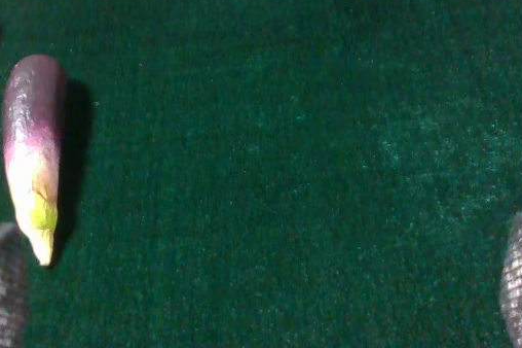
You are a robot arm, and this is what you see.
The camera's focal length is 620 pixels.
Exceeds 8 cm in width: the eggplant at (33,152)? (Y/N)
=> N.
